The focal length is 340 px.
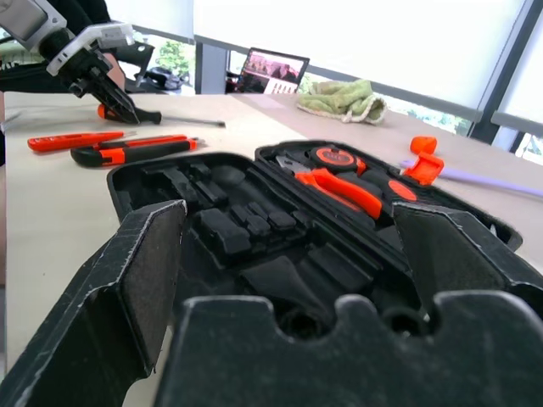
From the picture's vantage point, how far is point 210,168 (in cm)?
33.9

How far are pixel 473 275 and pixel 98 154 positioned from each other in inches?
13.86

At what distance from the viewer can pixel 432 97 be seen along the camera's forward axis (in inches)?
31.58

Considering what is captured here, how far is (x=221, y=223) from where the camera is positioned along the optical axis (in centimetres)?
24.5

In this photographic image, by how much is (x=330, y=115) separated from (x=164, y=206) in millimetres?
604

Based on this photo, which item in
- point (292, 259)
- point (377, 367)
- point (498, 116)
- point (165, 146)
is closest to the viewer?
point (377, 367)

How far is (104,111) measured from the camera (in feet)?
1.486

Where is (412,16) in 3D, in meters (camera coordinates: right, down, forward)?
(0.351, -0.446, 0.800)

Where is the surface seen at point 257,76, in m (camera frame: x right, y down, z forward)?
(-0.029, -0.382, 1.023)

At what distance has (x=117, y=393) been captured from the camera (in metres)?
0.061

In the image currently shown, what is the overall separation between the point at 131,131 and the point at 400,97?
678 millimetres

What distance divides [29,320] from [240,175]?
20.3cm

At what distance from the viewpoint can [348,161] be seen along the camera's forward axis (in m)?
0.374

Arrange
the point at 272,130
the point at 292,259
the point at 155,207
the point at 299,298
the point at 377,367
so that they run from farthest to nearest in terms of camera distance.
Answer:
the point at 272,130 > the point at 292,259 > the point at 299,298 > the point at 155,207 > the point at 377,367

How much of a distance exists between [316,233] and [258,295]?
0.085 metres

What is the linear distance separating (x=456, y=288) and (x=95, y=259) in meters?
0.074

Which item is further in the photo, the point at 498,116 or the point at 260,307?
the point at 498,116

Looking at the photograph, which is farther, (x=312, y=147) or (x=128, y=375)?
(x=312, y=147)

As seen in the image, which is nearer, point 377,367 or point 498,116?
point 377,367

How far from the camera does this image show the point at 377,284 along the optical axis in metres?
0.215

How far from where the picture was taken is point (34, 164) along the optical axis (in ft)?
1.085

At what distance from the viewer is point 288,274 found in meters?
0.202

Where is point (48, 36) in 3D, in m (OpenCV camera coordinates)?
(-0.254, -0.193, 0.387)
